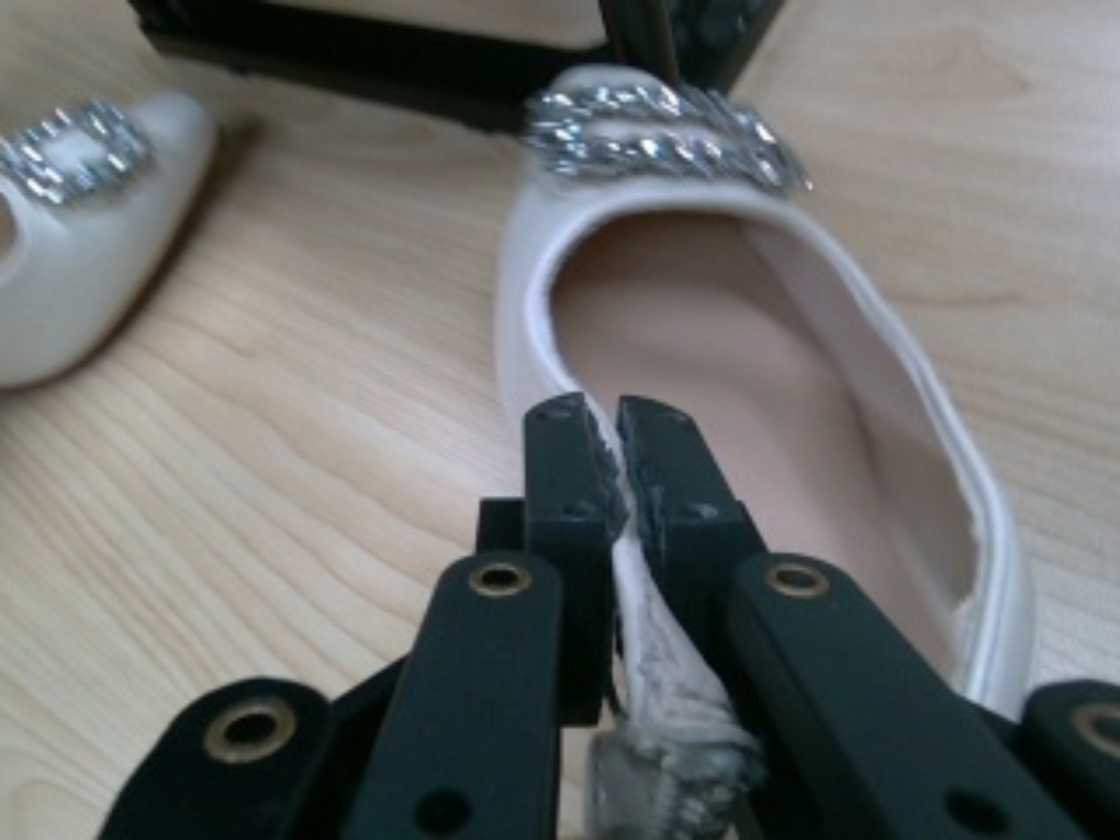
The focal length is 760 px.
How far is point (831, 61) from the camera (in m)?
0.22
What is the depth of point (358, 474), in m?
0.20
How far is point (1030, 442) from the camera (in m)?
0.16
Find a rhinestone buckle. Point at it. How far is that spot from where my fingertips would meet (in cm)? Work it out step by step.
Where the fingertips would meet: pixel (600, 464), depth ~ 11.2 cm
Rhinestone buckle: pixel (64, 173), depth ~ 23.6 cm
Forward = object depth - fingertip depth = 23.6 - 11.2 = 12.4 cm
Right of the fingertips ~ -15.7 cm
Down from the fingertips ~ -8.3 cm
Straight-line distance = sqrt(forward**2 + right**2 + down**2) = sqrt(12.4**2 + (-15.7)**2 + (-8.3)**2) = 21.7 cm
